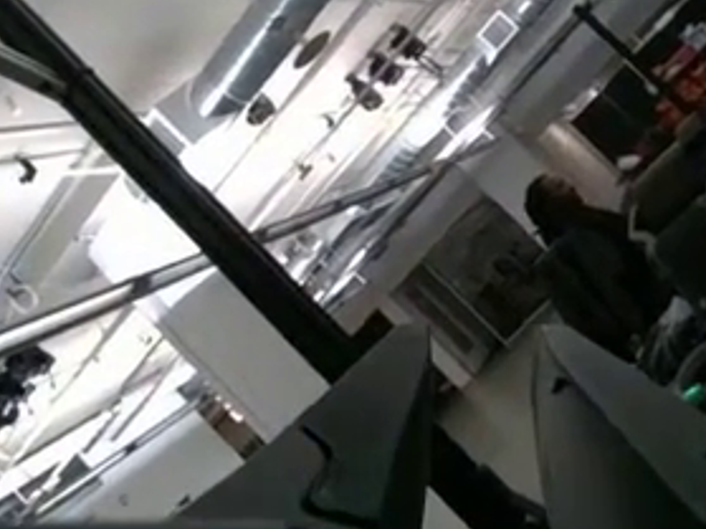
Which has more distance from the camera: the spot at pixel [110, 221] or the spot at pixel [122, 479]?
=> spot at pixel [122, 479]
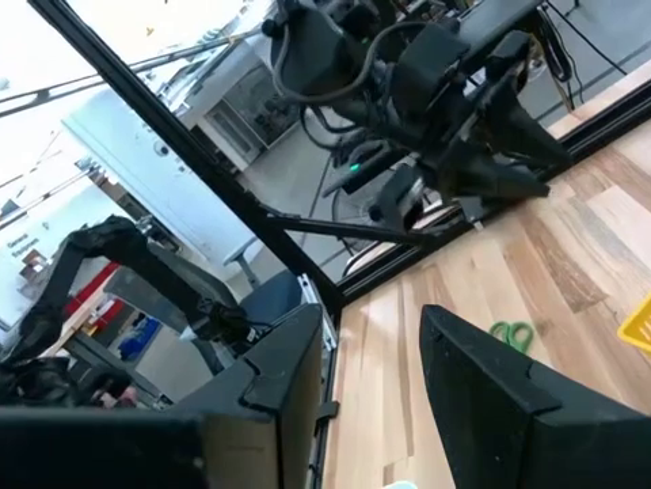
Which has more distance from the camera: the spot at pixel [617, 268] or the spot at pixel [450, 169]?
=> spot at pixel [617, 268]
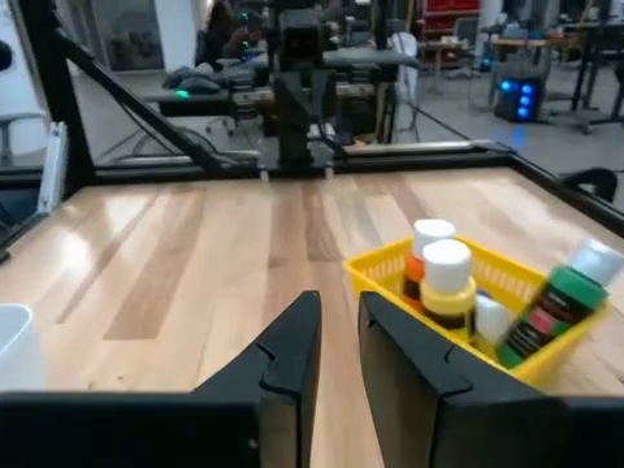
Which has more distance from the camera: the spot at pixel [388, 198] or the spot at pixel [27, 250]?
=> spot at pixel [388, 198]
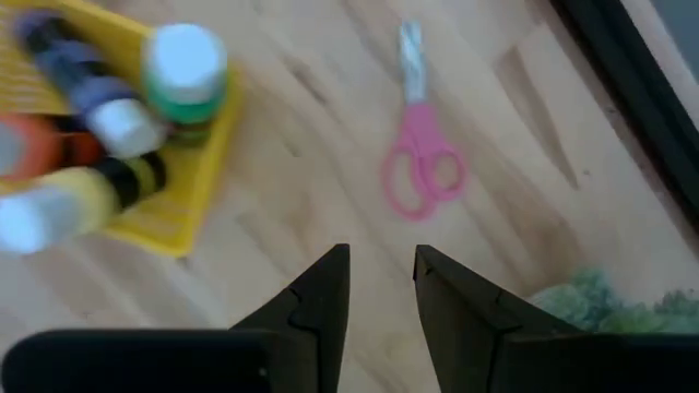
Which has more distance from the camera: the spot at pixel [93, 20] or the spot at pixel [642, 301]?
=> spot at pixel [642, 301]
